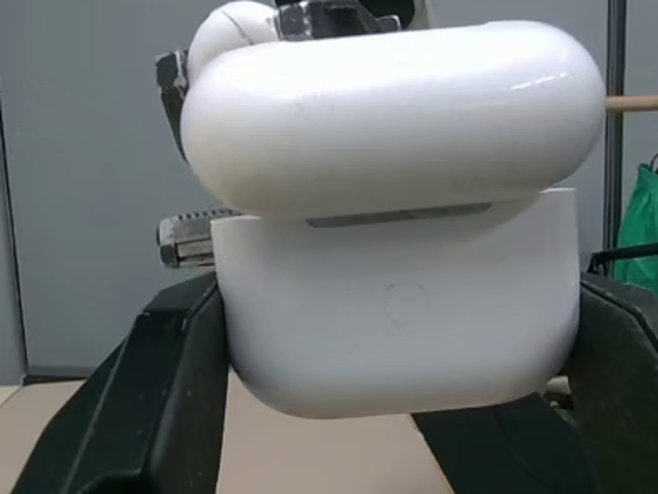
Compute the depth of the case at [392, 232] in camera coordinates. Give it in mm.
86 mm
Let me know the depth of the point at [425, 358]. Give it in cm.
9 cm
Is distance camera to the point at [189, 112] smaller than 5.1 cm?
Nope
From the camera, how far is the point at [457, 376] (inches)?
3 in
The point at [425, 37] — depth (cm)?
8 cm
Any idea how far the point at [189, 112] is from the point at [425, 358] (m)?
0.04 m
